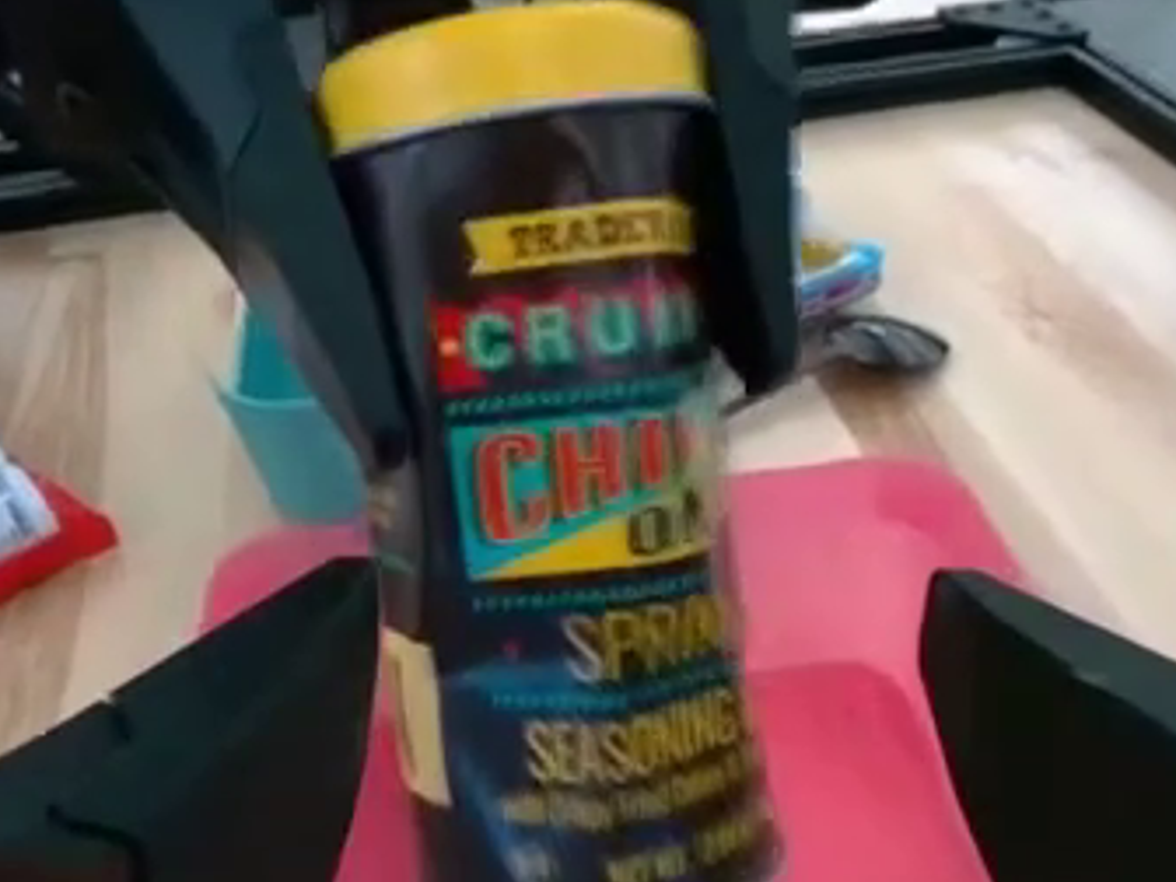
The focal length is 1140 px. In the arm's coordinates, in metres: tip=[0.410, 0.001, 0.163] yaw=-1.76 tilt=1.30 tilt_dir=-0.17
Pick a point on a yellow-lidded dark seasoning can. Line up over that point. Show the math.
Yellow-lidded dark seasoning can: pixel (516, 117)
Going straight down, the gripper lands at: (661, 778)
Error right in the picture ≈ -0.013 m
Error up in the picture ≈ 0.040 m
Picture right, in the arm's axes = (cos(yaw), sin(yaw)) = (cos(-1.76), sin(-1.76)) = (-0.188, -0.982)
Picture up, in the arm's axes = (-sin(yaw), cos(yaw)) = (0.982, -0.188)
Move = error right × picture right + error up × picture up = -0.013 × (-0.188, -0.982) + 0.040 × (0.982, -0.188) = (0.042, 0.005) m
Target = tip + move = (0.410, 0.001) + (0.042, 0.005) = (0.452, 0.006) m
Distance to move = √(0.042² + 0.005²) = 0.042 m
Lined up before moving (within 0.02 m)? 0.042 ≥ 0.02, so no
